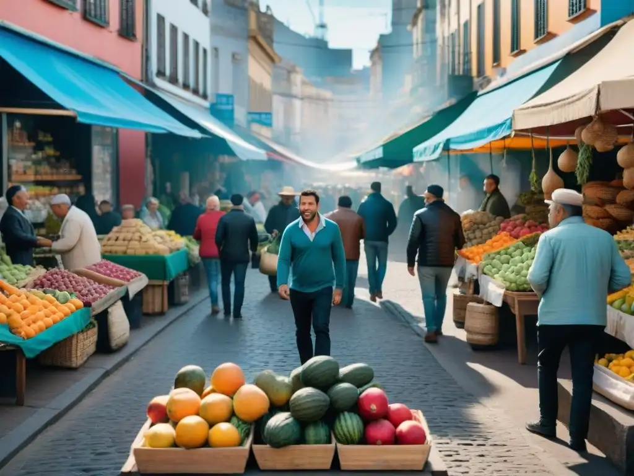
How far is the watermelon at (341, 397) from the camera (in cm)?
563.3
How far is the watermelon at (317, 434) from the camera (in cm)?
541.8
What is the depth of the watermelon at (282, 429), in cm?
529.7
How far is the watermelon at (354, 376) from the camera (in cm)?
596.1
